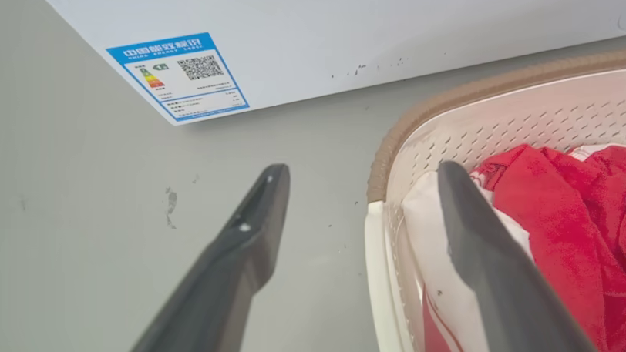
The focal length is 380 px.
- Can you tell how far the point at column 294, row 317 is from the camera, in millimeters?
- ~343 millimeters.
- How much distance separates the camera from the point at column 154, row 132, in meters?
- ~0.438 meters.
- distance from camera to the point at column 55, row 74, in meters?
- ~0.477 meters.
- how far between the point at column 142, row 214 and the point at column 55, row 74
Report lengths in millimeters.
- ~216 millimeters.
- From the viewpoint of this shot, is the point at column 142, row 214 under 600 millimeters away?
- Yep.
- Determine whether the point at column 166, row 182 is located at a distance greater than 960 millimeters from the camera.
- Nope.
